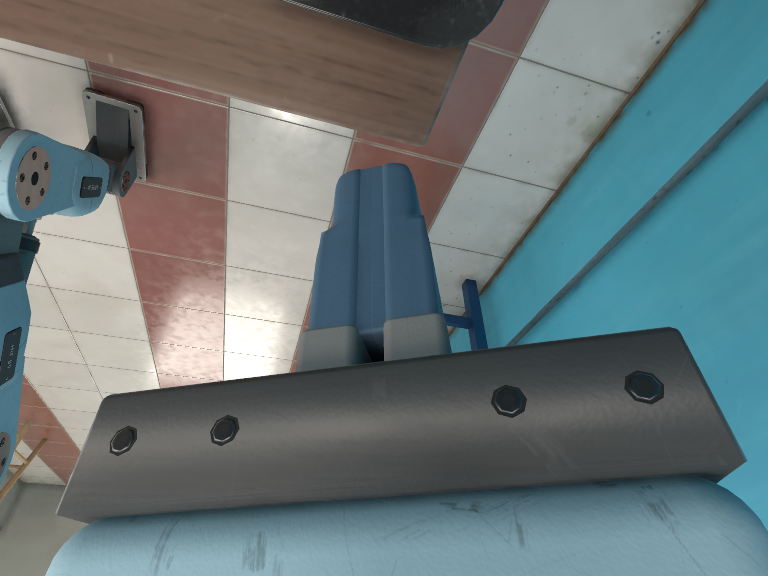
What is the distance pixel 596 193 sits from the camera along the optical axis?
107.7 cm

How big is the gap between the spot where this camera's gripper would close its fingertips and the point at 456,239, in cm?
128.2

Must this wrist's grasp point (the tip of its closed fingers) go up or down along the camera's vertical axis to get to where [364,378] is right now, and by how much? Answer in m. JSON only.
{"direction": "down", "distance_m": 0.035}

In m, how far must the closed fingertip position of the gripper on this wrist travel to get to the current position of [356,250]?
0.037

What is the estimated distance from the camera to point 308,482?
60 mm

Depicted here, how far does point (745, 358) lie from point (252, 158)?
111.8 centimetres

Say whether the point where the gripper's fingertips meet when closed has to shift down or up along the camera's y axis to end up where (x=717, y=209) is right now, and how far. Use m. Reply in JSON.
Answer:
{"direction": "up", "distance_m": 0.121}

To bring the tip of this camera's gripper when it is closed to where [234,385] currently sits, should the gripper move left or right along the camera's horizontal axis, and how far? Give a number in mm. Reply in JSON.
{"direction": "left", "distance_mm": 26}

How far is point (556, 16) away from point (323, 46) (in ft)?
3.042

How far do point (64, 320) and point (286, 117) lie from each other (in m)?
1.332

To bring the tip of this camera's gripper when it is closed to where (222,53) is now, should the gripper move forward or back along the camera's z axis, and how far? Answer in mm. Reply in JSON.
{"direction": "forward", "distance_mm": 42}

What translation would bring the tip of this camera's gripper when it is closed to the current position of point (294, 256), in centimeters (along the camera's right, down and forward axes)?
(-29.5, -8.3, 131.1)

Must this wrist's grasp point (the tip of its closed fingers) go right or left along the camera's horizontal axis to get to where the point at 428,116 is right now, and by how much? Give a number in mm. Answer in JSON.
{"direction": "right", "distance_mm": 19}

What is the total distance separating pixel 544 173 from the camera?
118.8 cm

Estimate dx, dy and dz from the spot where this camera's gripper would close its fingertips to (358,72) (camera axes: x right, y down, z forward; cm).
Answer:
(-1.1, -6.7, 4.9)

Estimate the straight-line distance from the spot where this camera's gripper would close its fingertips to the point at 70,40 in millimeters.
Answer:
147

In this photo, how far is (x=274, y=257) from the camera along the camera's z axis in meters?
1.444

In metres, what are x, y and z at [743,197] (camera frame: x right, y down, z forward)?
(0.615, -0.155, 0.750)

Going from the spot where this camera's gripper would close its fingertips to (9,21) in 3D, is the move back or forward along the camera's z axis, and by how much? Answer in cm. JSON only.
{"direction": "forward", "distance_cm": 3.3}

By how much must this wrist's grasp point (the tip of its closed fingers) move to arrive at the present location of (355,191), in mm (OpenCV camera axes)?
(-8, -3, -21)
